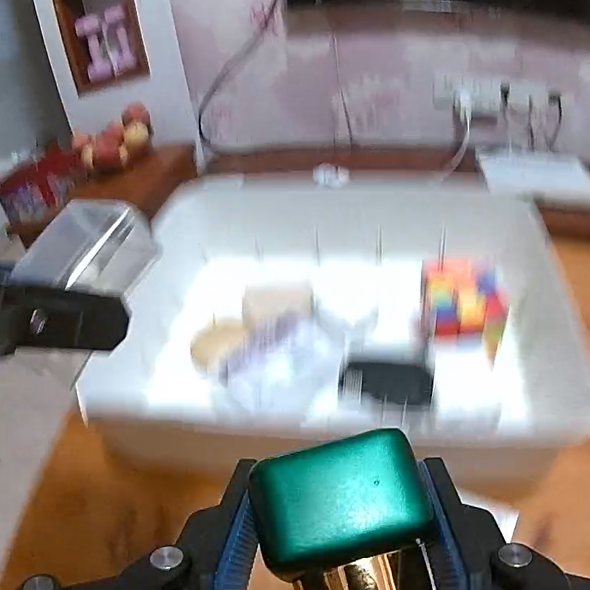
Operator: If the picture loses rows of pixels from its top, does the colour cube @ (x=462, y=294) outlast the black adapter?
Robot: no
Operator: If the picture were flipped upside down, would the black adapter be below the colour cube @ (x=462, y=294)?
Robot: no
